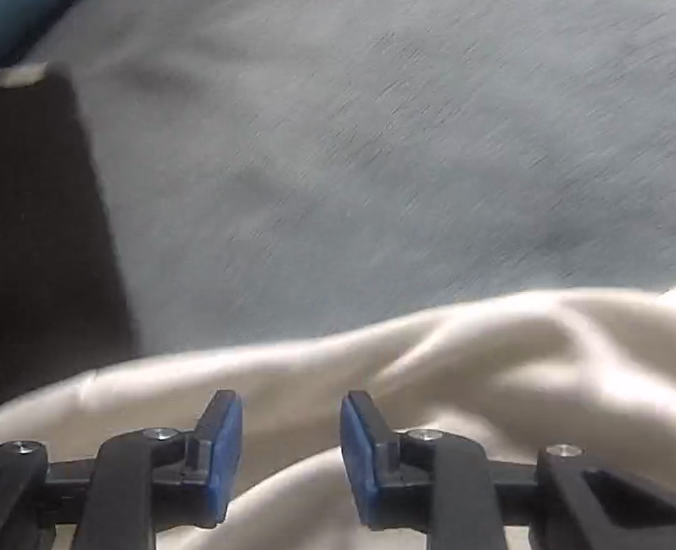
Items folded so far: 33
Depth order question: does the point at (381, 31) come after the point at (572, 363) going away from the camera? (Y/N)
Y
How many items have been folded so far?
33 items have been folded so far.
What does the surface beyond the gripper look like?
It is a plain, soft-looking grey-blue surface, possibly fabric.
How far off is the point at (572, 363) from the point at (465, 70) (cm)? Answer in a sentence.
The straight-line distance between the point at (465, 70) and the point at (572, 363) is 17.7 centimeters.
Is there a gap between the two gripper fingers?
Yes, the two fingers are apart.
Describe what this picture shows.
A dark gripper with two blue-padded fingers is open over a shiny cream fabric, with a plain grey-blue surface beyond it and a dark area at the left.
